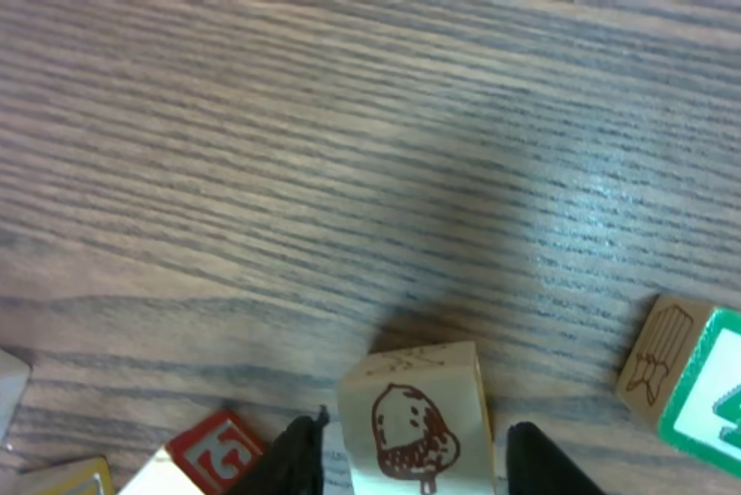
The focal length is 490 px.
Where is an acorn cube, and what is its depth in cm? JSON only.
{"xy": [408, 419], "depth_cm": 10.2}
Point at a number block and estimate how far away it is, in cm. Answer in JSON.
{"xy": [740, 400], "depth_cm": 9.5}
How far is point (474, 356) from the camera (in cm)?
11.0
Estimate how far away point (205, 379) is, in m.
0.140
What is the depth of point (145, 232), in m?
0.140
